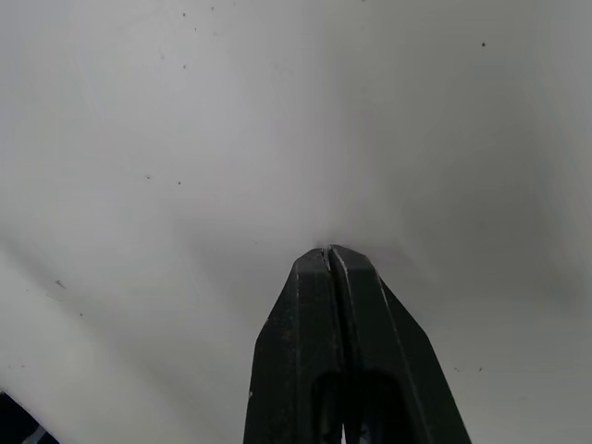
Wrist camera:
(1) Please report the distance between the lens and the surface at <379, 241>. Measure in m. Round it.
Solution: 0.10 m
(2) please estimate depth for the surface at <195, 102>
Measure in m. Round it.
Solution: 0.09 m
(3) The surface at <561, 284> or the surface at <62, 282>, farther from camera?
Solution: The surface at <62, 282>
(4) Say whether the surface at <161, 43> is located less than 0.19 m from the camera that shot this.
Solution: Yes
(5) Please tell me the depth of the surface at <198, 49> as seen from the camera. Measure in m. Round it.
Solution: 0.09 m
